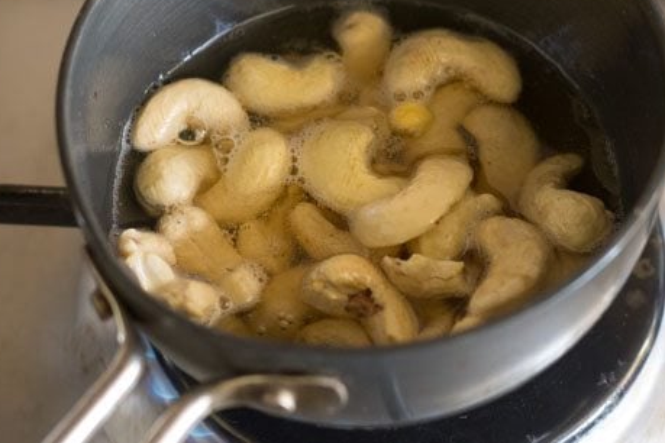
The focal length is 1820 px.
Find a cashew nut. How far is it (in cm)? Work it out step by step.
Pixel: (449, 65)
Opposite edges: (387, 62), (519, 73)
Size in pixels = √((519 - 387)² + (73 - 62)²) = 132 px
Physical size ≈ 2.9 cm
Distance from the camera = focal length · physical size / size in pixels = 1820 · 2.9 / 132 = 40.0 cm
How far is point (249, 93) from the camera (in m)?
0.40
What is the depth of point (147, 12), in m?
0.39
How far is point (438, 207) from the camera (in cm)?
36.8
